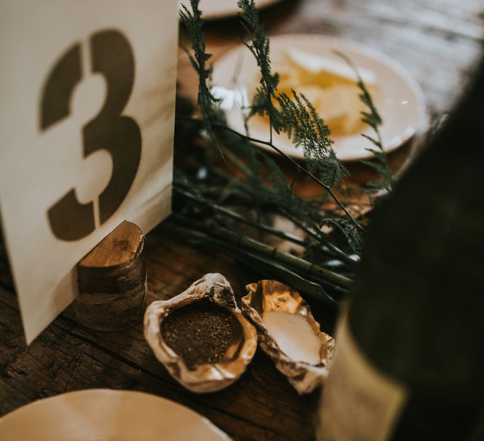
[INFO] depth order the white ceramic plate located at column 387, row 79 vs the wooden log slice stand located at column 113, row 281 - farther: The white ceramic plate
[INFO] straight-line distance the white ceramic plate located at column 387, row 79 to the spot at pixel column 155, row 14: 15 inches
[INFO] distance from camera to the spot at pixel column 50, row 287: 18 inches
